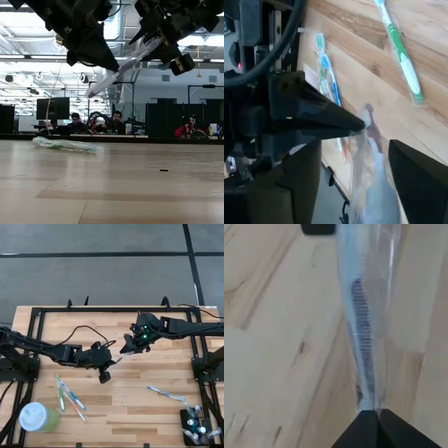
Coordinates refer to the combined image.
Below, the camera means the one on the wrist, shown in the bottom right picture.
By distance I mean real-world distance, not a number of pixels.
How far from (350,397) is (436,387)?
73mm

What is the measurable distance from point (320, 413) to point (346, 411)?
2.0 centimetres

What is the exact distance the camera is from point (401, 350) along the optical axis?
0.975 ft

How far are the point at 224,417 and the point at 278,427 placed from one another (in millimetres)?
42

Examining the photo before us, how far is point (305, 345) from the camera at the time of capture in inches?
11.69

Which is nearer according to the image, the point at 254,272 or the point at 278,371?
the point at 278,371

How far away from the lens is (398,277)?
34.6 cm

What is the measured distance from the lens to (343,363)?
0.29 m

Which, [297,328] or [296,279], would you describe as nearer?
[297,328]

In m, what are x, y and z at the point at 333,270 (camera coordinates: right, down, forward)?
(-0.002, -0.065, 0.348)

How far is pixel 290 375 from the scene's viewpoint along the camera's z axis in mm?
279

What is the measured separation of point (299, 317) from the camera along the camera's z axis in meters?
0.31

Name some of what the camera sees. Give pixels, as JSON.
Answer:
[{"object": "clear wrapper", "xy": [366, 385]}]

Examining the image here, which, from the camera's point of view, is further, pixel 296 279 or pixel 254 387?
pixel 296 279

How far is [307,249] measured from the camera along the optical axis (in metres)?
0.36

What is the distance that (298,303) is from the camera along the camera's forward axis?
322 millimetres

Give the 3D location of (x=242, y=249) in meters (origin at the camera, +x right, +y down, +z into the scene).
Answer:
(-0.095, -0.087, 0.358)

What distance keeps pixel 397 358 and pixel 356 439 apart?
0.719 ft
